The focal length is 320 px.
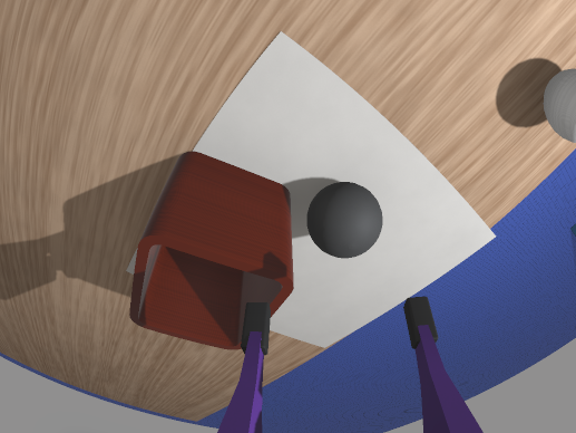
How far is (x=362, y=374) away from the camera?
2402mm

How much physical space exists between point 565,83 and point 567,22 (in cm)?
5.9

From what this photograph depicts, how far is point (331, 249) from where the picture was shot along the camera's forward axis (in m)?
0.218

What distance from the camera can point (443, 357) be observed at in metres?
2.318

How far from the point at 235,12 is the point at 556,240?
2.041 m

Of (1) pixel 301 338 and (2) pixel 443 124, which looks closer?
(2) pixel 443 124

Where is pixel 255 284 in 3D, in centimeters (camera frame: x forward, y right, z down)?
(24.5, -2.6, 5.3)

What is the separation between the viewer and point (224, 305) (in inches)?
10.47

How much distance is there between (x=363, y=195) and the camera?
0.213 metres

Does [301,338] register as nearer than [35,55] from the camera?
No

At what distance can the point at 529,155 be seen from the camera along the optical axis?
0.225 m

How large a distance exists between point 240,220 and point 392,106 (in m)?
0.130

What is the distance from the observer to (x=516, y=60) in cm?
17.2

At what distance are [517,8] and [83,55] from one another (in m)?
0.303

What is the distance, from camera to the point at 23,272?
322mm

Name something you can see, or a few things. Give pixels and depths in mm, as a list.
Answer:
- ball (344,220): 206 mm
- bin (220,231): 180 mm

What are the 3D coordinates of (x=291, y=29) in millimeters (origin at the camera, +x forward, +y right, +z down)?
(172, 0, -114)
